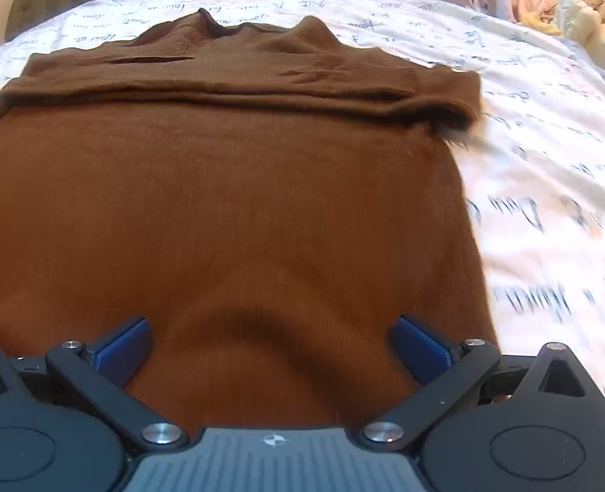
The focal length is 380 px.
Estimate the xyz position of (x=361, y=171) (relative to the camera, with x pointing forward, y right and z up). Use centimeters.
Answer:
(21.2, 3.4, 4.2)

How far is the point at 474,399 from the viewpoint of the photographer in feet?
0.248

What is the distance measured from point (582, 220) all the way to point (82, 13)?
2.533ft

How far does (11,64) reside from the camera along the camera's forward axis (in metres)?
0.354

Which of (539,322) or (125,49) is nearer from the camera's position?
(539,322)

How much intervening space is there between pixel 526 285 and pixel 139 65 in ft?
1.202

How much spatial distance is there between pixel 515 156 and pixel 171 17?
0.507 meters

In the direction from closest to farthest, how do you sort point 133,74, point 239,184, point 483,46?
point 239,184, point 133,74, point 483,46

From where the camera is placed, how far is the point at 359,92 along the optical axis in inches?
11.03

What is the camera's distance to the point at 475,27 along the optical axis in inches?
19.82

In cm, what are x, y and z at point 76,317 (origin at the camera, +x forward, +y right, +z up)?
(13.2, -9.1, -3.0)

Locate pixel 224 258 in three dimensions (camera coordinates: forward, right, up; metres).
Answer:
(0.161, -0.034, -0.005)

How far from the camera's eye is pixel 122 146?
0.223 m

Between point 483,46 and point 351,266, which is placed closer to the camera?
point 351,266

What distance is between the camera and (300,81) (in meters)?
0.293

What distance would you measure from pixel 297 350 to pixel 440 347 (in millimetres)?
52

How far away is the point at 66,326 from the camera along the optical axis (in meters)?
0.129

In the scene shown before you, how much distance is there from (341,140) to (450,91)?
13.9 centimetres

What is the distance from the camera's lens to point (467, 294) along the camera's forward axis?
15.6cm

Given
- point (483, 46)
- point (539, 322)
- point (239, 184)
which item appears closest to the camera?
point (539, 322)

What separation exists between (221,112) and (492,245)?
0.201 metres

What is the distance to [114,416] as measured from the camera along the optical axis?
0.060 meters

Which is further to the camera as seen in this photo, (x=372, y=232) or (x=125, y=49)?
(x=125, y=49)
